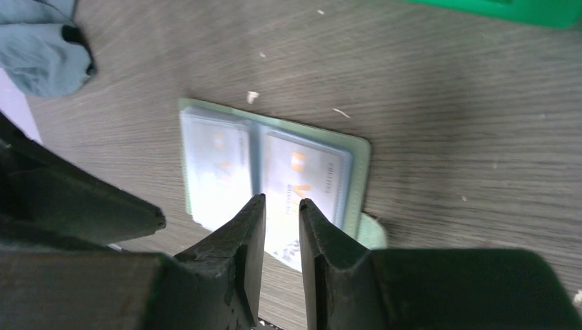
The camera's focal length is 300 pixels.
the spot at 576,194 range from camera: 11 centimeters
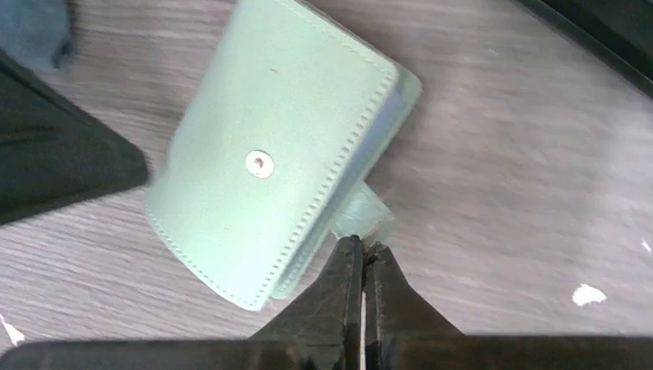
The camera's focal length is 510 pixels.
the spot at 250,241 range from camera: 17 centimeters
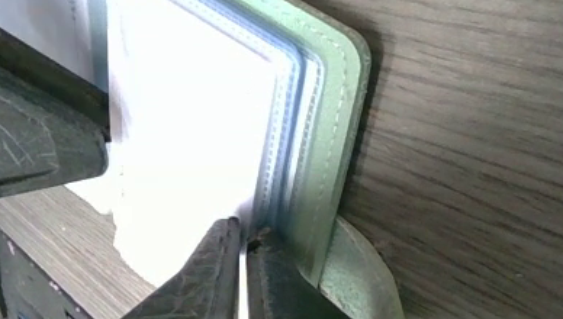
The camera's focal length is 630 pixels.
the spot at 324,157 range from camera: 12 centimeters
